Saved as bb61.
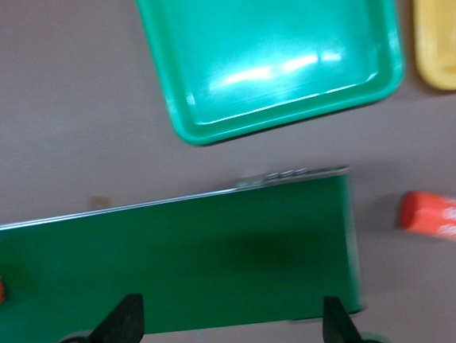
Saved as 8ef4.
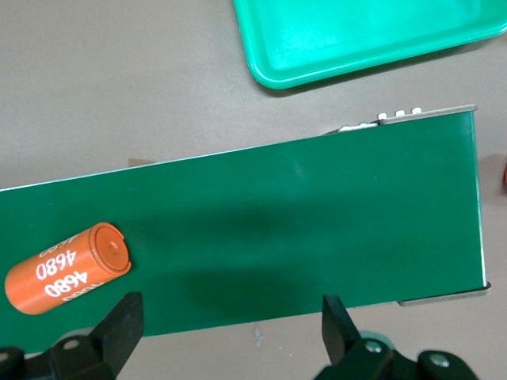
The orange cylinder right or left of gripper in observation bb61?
right
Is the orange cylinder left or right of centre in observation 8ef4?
left
